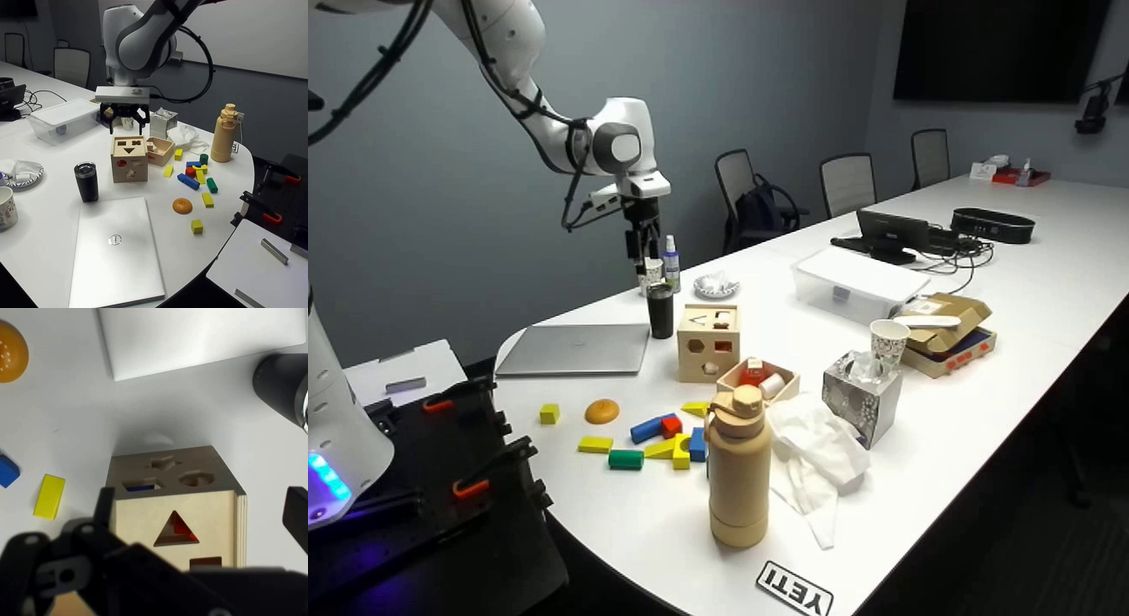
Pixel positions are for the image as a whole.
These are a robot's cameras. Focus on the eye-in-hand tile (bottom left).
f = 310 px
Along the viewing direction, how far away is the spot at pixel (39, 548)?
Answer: Approximately 101 millimetres
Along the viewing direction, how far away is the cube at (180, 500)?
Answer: Approximately 283 millimetres
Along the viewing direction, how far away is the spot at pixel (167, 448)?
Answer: Approximately 420 millimetres
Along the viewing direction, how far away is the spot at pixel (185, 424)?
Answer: Approximately 409 millimetres
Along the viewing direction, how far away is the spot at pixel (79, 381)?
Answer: Approximately 377 millimetres
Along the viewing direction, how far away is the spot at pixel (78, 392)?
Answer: Approximately 383 millimetres
